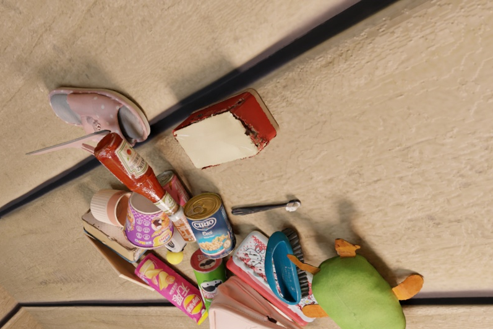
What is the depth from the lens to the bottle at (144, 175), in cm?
104.4
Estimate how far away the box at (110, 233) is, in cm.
137.5
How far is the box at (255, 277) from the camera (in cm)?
111.0
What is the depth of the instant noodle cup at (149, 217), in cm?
119.8
